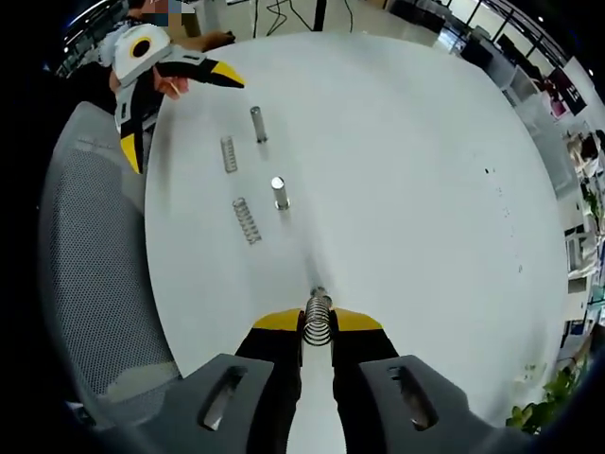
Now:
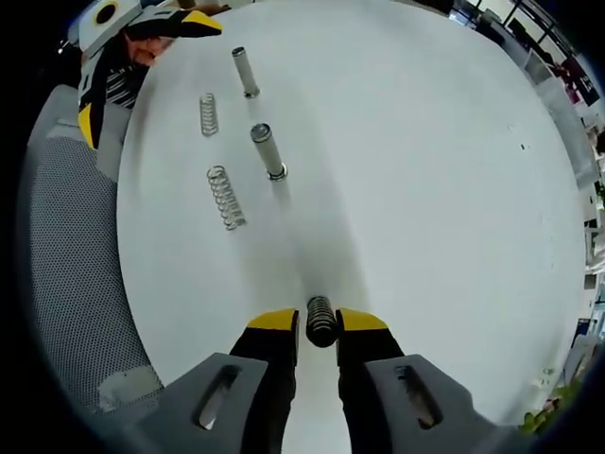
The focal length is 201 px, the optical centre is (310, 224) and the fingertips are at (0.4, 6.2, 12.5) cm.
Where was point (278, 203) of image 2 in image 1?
[285, 227]
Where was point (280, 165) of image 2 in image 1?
[286, 201]
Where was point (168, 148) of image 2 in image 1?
[194, 177]
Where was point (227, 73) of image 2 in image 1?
[240, 115]
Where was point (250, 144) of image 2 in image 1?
[267, 185]
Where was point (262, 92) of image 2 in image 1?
[270, 138]
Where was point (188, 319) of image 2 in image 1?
[211, 313]
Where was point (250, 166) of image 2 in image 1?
[263, 198]
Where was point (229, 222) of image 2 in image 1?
[249, 239]
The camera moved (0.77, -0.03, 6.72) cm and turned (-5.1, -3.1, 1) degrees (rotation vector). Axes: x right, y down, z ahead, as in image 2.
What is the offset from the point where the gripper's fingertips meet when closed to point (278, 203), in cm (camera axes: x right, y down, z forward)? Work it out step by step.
Match in image 1: (285, 227)
Lens distortion: small
Corrected for the turn = (285, 227) rotated by (5.1, 3.1, -1) degrees = (296, 209)
Disparity in x = 296 - 278 = 18 px
Pixels from centre = 296 - 310 = -14 px
Depth = (focal length · move right - pixels from centre · move ahead) / disparity = (201 · 0.77 - (-14) · 6.72) / 18 = (154.77 - (-94.08)) / 18 = 248.85 / 18 = 13.8 cm
Right of the camera = (x - centre x) · depth / focal length = (278 - 310) · 13.8 / 201 = -2.2 cm
Down from the camera = (y - centre y) · depth / focal length = (203 - 224) · 13.8 / 201 = -1.4 cm
Offset = (right, down, depth) - fingertips = (-2.2, -1.4, 13.8) - (0.4, 6.2, 12.5) = (-2.6, -7.6, 1.3) cm
Would the fingertips close on that exact spot? no
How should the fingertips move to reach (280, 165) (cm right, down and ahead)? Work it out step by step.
Match in image 1: (286, 201)
Lens distortion: too large to triangulate
Depth by eye ≈ 13.7 cm
Right of the camera ≈ -2.1 cm
Down from the camera ≈ -4.2 cm
Offset = (right, down, depth) - fingertips = (-2.1, -4.2, 13.7) - (0.4, 6.2, 12.5) = (-2.5, -10.4, 1.2) cm
Would the fingertips close on that exact spot? no
